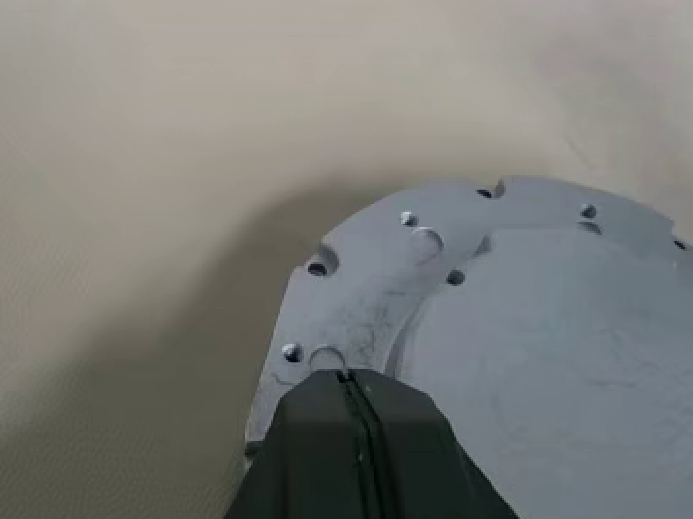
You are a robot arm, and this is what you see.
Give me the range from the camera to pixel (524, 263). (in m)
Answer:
Maybe 0.123 m.
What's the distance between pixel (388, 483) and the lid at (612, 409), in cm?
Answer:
Somewhere around 5.5 cm.
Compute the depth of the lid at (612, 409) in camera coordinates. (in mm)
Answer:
Looks like 110 mm.
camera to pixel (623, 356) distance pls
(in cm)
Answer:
Maybe 11.6 cm.
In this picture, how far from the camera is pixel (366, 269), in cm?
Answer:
12.0 cm.
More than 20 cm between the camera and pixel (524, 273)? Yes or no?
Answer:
No.
